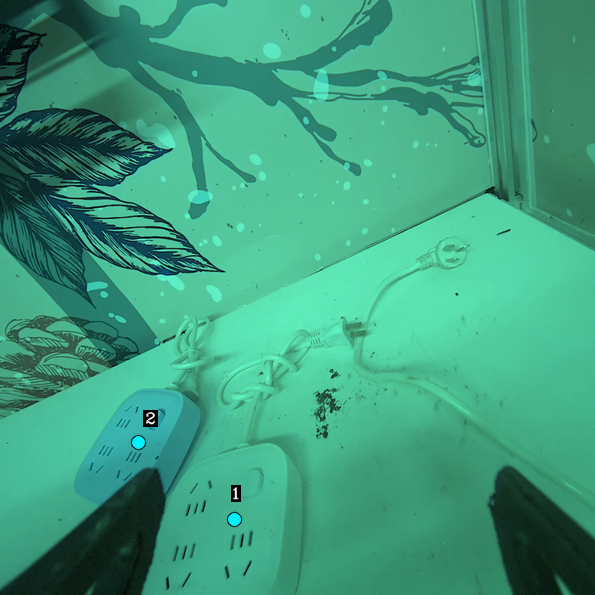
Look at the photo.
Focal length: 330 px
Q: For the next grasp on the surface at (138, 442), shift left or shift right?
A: left
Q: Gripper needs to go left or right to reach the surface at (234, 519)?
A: left
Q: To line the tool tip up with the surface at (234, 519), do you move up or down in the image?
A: down
